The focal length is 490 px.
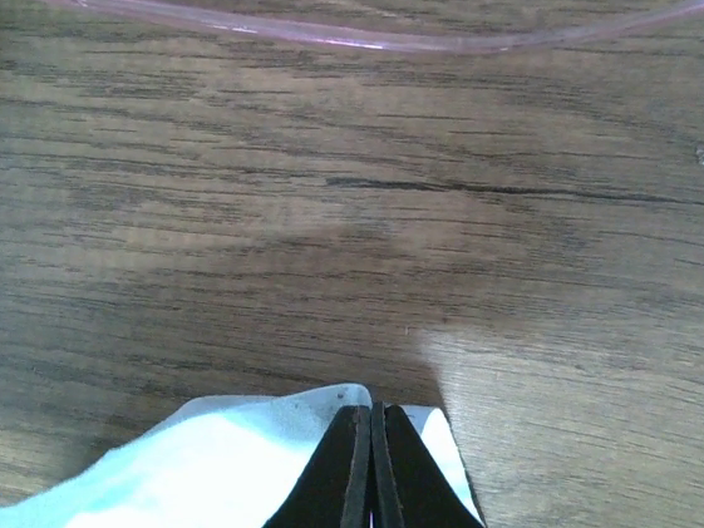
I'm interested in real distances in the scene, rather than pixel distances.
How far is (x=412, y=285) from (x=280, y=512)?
0.071 m

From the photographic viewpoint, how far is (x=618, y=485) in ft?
0.398

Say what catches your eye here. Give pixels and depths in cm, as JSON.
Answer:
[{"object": "cloth", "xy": [188, 483], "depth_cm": 14.5}]

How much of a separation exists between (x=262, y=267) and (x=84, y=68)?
68 mm

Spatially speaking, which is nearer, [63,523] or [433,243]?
[433,243]

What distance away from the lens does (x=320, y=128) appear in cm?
11.5

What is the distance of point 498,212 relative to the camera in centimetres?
11.1

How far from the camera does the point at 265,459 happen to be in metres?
0.138

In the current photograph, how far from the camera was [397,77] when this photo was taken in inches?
4.29

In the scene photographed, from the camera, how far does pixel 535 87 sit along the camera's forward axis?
0.340 feet

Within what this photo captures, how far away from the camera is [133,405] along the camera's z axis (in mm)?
146

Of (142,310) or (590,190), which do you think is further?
(142,310)

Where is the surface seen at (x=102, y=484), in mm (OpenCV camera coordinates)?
(-73, 65, 145)

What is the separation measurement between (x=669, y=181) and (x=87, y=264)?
5.81 inches

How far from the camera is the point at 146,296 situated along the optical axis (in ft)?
0.448

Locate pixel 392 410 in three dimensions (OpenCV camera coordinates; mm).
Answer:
(7, 27, 89)

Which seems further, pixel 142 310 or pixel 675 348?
pixel 142 310

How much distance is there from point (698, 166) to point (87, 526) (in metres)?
0.188
